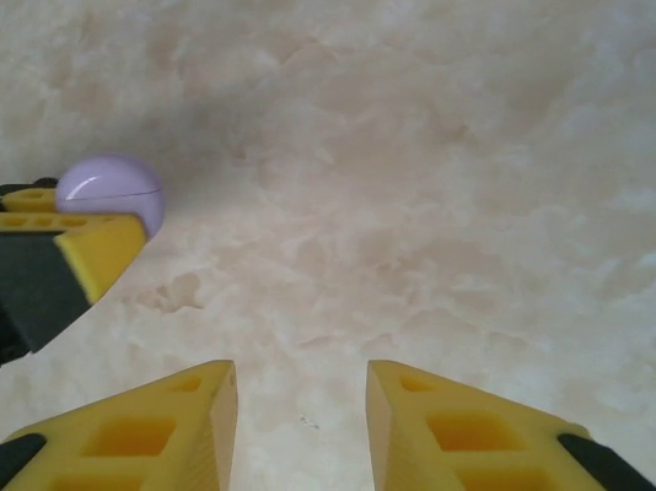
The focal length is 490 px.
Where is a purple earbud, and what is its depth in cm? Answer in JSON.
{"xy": [111, 183], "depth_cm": 21.6}
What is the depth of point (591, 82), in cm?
25.9
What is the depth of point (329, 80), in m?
0.335
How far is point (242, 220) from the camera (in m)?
0.340
